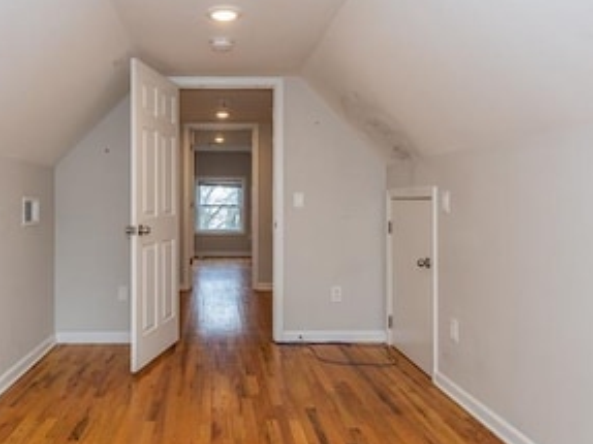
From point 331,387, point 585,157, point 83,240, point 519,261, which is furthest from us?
point 83,240

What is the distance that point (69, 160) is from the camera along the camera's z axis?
164 inches

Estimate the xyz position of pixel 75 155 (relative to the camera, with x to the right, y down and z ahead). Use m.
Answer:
(-1.64, -0.49, 4.18)

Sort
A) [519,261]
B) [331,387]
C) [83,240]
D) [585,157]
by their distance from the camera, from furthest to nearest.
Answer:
[83,240], [331,387], [519,261], [585,157]

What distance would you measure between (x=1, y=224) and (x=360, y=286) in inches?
99.0

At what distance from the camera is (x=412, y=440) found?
2691 mm

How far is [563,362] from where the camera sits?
2.32 m

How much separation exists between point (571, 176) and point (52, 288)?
3386 mm

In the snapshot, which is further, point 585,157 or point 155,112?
point 155,112

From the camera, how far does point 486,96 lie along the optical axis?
2.50 metres

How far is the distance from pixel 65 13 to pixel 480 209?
2.08 meters

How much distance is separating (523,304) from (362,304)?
1.93 m

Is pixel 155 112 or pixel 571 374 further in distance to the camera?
pixel 155 112

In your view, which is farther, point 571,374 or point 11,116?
point 11,116

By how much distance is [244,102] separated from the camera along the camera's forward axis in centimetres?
584

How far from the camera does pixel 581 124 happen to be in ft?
7.16

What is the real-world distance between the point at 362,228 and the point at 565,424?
2295 millimetres

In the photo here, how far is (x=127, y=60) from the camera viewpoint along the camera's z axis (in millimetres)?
3528

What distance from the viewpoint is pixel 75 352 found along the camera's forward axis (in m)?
3.99

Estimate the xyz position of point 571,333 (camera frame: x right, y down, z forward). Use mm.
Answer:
(962, 393, 2273)

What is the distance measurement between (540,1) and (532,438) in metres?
1.68

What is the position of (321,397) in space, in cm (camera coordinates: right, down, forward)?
(11, 93, 323)

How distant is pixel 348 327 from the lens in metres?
4.44
